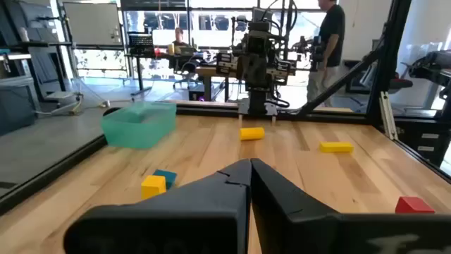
Which way and how far, horizontally and vertically, to line the fingers up with the blue cube at (x=170, y=176)? [mm]
112 mm to the left / 157 mm down
Project the fingertip-to-blue cube at (x=170, y=176) vector onto the approach axis: how long is it? [mm]
250 mm
